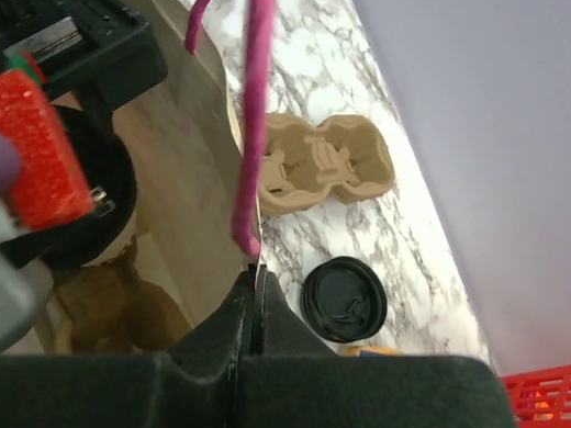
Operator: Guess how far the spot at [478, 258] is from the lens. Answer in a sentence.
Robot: The distance between the lens and the spot at [478, 258] is 64.2cm.
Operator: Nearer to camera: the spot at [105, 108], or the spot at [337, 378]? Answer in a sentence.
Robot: Between the spot at [105, 108] and the spot at [337, 378], the lens is nearest to the spot at [337, 378].
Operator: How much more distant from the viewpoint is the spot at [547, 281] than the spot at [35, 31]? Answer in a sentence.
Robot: With the spot at [35, 31] set to zero depth, the spot at [547, 281] sits at 46.6cm.
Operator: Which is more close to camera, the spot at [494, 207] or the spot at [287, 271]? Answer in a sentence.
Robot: Between the spot at [287, 271] and the spot at [494, 207], the nearer to the camera turns out to be the spot at [287, 271].
